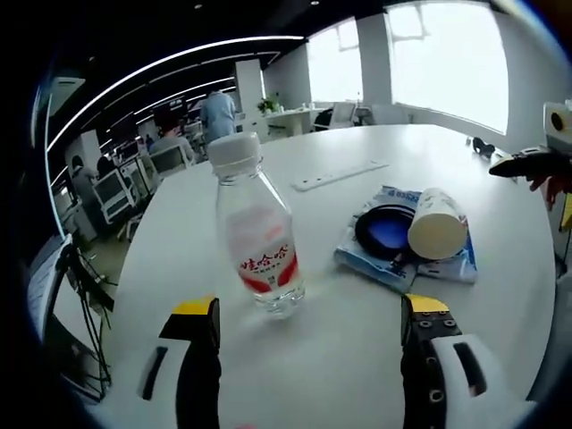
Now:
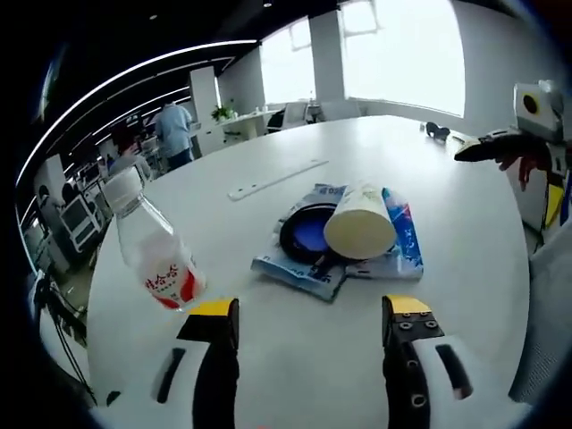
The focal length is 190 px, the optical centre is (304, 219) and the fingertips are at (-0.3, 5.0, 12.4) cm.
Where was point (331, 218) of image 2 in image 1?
[415, 219]
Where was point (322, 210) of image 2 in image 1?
[394, 211]
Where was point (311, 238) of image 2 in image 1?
[387, 235]
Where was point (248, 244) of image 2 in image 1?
[322, 235]
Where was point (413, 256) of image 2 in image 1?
[471, 261]
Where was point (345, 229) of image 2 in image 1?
[428, 230]
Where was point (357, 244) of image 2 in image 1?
[435, 245]
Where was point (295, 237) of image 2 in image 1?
[371, 233]
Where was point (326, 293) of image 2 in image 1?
[404, 288]
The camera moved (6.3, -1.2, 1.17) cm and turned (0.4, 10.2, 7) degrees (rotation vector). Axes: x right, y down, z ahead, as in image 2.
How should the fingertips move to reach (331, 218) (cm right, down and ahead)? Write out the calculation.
In image 1: (415, 219)
Lens distortion: too large to triangulate
Depth by eye ≈ 18.5 cm
Right of the camera = (x - centre x) · depth / focal length = (331 - 304) · 18.5 / 190 = 2.6 cm
Down from the camera = (y - centre y) · depth / focal length = (218 - 219) · 18.5 / 190 = -0.1 cm
From the fingertips = (right, down, depth) - fingertips = (2.6, -0.1, 18.5) - (-0.3, 5.0, 12.4) = (2.9, -5.1, 6.1) cm
Would closing now pinch that exact spot? no
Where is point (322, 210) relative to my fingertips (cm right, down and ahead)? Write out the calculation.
In image 1: (394, 211)
Lens distortion: too large to triangulate
Depth by eye ≈ 29.2 cm
Right of the camera = (x - centre x) · depth / focal length = (322 - 304) · 29.2 / 190 = 2.8 cm
Down from the camera = (y - centre y) · depth / focal length = (210 - 219) · 29.2 / 190 = -1.4 cm
From the fingertips = (right, down, depth) - fingertips = (2.8, -1.4, 29.2) - (-0.3, 5.0, 12.4) = (3.1, -6.4, 16.8) cm
Would closing now pinch that exact spot? no
